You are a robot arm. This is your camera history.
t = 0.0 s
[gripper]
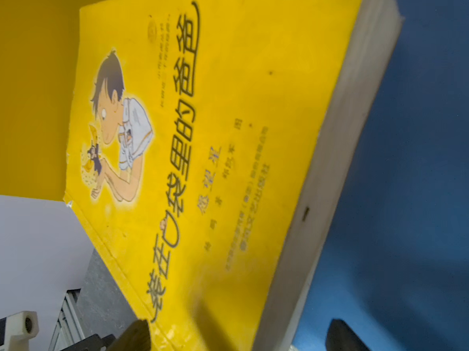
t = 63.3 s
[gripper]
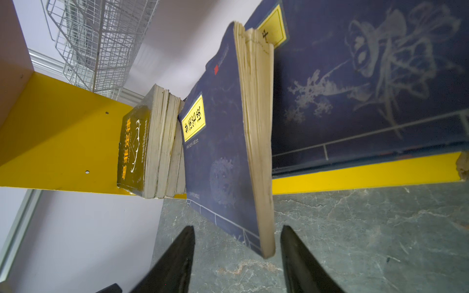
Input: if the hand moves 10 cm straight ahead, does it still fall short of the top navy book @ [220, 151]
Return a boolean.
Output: False
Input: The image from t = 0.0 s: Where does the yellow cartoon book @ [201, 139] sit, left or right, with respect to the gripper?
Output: Left
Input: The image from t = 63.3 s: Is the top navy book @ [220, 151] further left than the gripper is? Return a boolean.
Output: True
